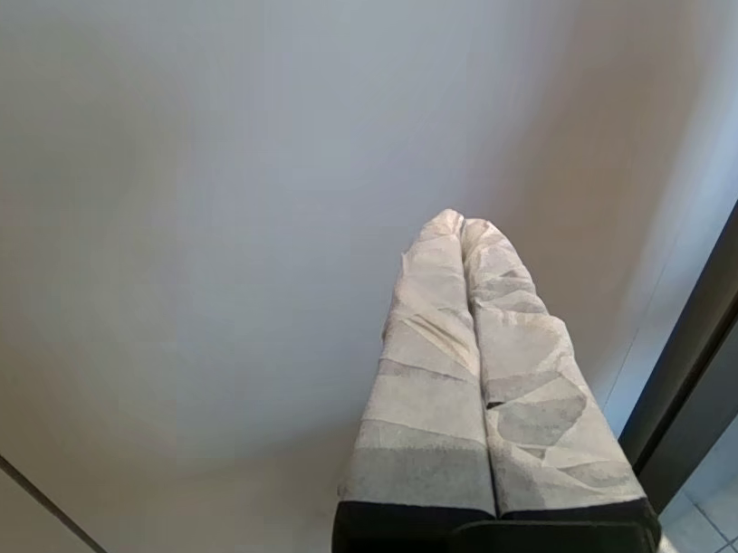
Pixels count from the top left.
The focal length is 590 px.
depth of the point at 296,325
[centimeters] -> 31.3 centimeters from the camera.
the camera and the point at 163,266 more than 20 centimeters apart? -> yes
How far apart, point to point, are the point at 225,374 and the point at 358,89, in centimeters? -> That's roughly 16.6 centimeters.
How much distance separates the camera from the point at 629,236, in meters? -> It's roughly 0.413 meters from the lens.
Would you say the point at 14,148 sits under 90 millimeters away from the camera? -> no
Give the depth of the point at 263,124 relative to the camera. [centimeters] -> I'd say 22.5 centimeters.
